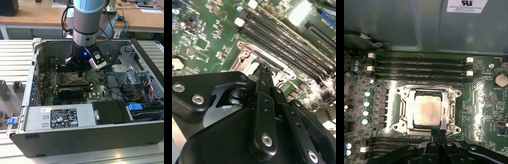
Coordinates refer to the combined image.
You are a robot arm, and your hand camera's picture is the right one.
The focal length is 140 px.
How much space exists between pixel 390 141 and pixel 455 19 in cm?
18.4

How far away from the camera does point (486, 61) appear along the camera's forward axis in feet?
0.710

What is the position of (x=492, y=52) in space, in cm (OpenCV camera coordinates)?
(10.4, -4.6, 20.7)

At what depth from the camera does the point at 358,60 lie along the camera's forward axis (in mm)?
221

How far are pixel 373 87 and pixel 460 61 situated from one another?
14.4 cm

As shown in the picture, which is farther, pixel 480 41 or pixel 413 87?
pixel 413 87

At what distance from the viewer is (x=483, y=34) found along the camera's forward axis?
15.5 cm

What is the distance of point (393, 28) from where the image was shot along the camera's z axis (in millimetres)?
160

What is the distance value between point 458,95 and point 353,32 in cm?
16.6

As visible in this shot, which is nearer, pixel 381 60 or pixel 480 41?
pixel 480 41

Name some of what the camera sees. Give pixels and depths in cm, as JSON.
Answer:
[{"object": "cpu cover", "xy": [408, 102], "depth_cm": 20.5}]

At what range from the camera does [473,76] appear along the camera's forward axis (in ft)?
0.701

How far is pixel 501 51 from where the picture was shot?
204 millimetres

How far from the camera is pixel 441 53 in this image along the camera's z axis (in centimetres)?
21.7

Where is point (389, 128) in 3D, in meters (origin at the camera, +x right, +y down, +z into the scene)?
(-0.055, 0.071, 0.206)

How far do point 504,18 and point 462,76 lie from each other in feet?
0.331

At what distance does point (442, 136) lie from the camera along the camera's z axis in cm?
13.1
